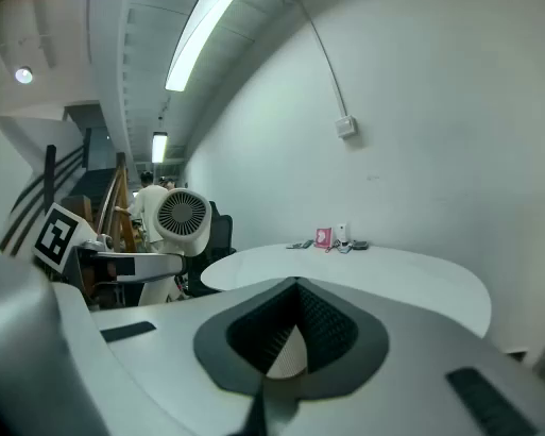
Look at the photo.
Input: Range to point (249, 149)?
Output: Around 1.3 metres.
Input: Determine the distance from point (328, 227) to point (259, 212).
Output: Around 0.6 metres.
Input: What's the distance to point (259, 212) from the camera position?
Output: Around 1.3 metres.
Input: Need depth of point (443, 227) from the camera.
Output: Around 0.4 metres.
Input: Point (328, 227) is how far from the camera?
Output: Around 0.9 metres.
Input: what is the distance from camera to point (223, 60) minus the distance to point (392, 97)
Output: Around 0.8 metres.
